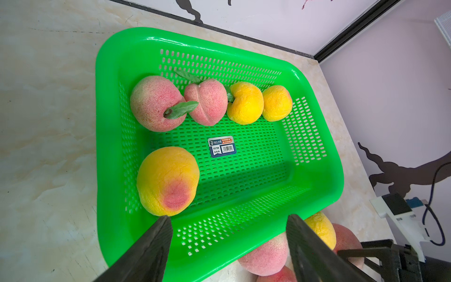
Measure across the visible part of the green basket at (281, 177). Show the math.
Actual size ~ 26.9 cm
Opposite edges: (218, 43), (221, 268)
Size in the image = sqrt((221 - 218)**2 + (268 - 43)**2) = 225 px
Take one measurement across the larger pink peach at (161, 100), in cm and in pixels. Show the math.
Actual size ~ 6.4 cm
Opposite edges: (136, 119), (178, 89)
Size in the image = sqrt((178 - 136)**2 + (119 - 89)**2) = 52 px
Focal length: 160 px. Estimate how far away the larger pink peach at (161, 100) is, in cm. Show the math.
Distance from the camera = focal length * actual size / size in the image = 160 * 6.4 / 52 = 19.7 cm
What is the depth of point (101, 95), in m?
0.148
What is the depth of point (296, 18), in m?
0.501
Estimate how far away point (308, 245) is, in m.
0.071
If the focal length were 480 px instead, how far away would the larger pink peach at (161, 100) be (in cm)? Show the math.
Distance from the camera = focal length * actual size / size in the image = 480 * 6.4 / 52 = 59.1 cm
